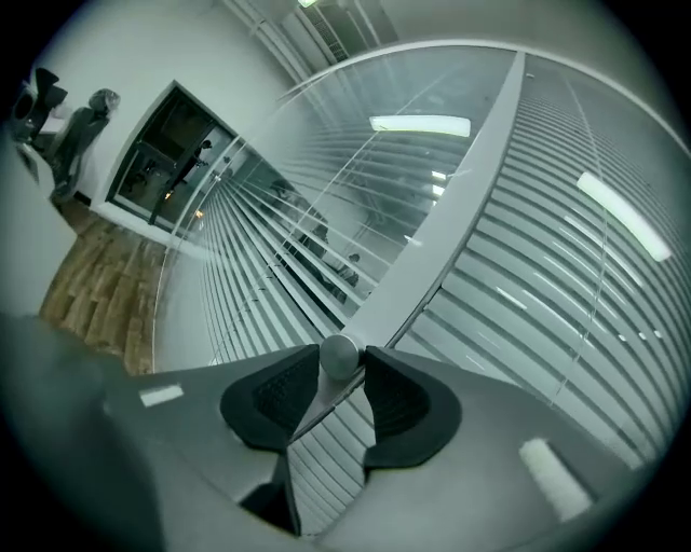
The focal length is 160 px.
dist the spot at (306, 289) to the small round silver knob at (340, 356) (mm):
107
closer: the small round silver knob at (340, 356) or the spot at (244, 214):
small round silver knob at (340, 356)
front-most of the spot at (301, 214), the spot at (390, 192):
spot at (390, 192)
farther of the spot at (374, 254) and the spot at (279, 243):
spot at (279, 243)
